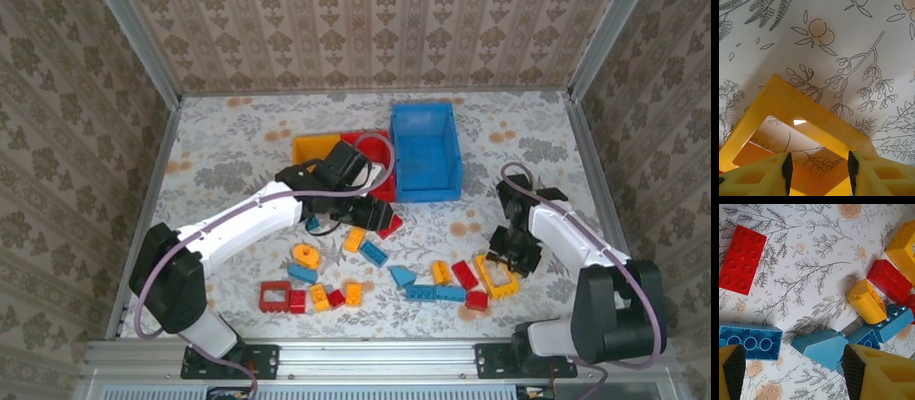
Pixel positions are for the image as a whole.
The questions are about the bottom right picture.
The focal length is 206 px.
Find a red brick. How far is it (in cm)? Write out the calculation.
Position in the image: (742, 259)
Endpoints: (731, 291), (752, 230)
Span in the image = sqrt((752 - 731)^2 + (291 - 230)^2) = 65 px
Real span: about 6.2 cm
Depth = focal length * real span / span in the image = 206 * 6.2 / 65 = 19.6 cm
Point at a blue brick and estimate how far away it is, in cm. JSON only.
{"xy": [750, 342], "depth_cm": 20.4}
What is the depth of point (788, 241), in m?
0.240
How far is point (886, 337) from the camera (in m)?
0.261
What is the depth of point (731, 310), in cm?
21.5
